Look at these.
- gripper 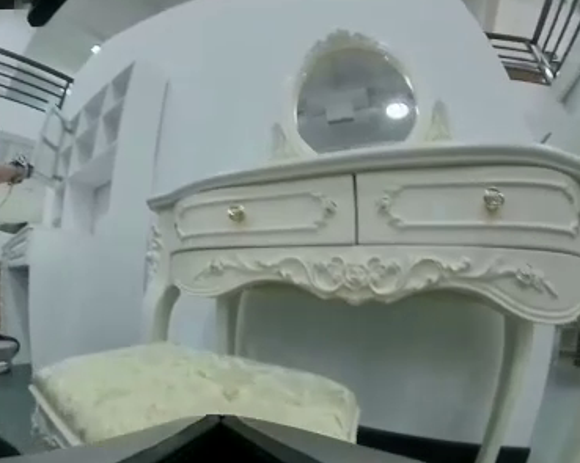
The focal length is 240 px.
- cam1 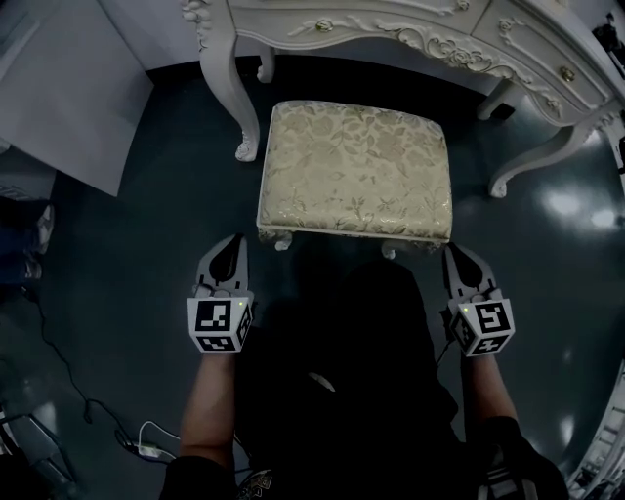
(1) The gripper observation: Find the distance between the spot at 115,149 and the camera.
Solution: 105.6 cm
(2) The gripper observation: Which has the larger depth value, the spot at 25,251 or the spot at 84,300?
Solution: the spot at 84,300
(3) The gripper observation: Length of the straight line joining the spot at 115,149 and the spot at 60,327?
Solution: 92.9 cm
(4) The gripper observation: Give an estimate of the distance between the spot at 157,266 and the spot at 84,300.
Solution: 62.5 cm
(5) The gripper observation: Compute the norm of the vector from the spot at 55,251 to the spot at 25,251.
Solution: 12.8 cm
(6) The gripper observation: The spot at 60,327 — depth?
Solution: 62.1 cm
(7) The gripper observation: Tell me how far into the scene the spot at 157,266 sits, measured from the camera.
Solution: 51.3 cm
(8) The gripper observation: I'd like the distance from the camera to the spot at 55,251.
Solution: 66.9 cm
